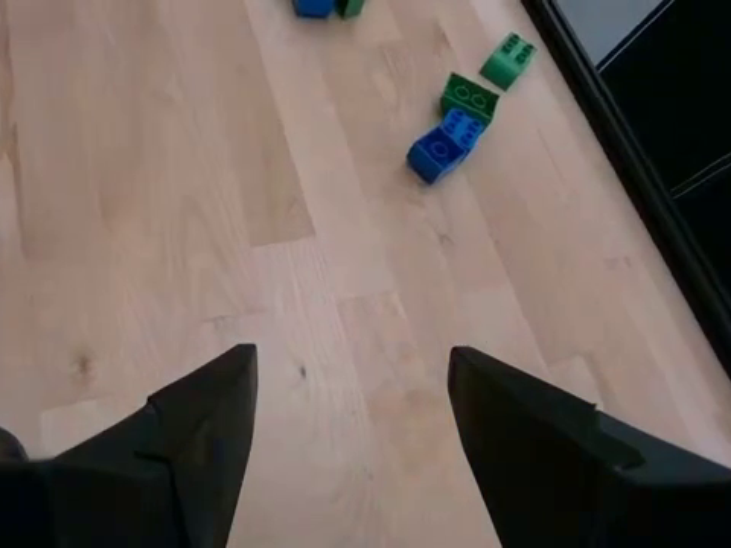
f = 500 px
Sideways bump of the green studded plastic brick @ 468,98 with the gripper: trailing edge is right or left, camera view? left
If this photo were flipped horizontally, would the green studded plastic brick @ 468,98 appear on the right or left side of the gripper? left
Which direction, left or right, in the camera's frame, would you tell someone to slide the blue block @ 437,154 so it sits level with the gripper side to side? left
